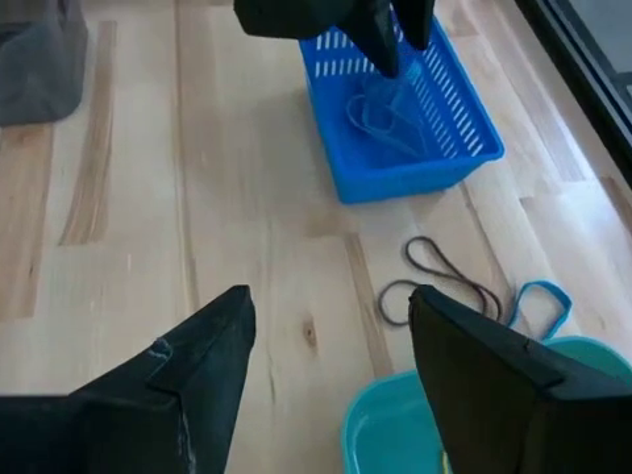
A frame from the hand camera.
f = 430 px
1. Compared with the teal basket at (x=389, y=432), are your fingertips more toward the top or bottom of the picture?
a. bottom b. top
b.
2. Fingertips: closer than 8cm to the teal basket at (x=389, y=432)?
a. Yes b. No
b.
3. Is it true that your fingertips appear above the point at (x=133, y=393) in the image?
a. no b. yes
b.
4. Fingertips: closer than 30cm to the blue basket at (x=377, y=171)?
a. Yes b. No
a.
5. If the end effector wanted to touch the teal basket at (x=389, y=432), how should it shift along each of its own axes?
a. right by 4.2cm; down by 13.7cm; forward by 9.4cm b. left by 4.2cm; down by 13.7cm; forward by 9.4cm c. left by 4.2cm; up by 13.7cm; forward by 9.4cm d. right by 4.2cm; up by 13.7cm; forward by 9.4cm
a.
